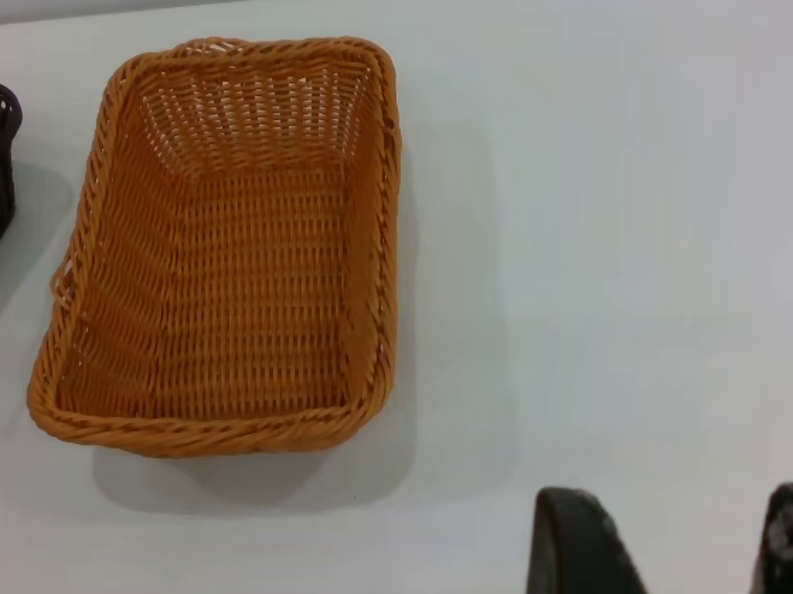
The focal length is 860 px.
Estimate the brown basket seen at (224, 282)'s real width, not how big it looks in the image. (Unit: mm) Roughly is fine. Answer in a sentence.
The brown basket seen at (224, 282) has a width of 198 mm.
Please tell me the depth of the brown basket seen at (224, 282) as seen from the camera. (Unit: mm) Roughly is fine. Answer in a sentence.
The brown basket seen at (224, 282) lies at roughly 574 mm from the camera.
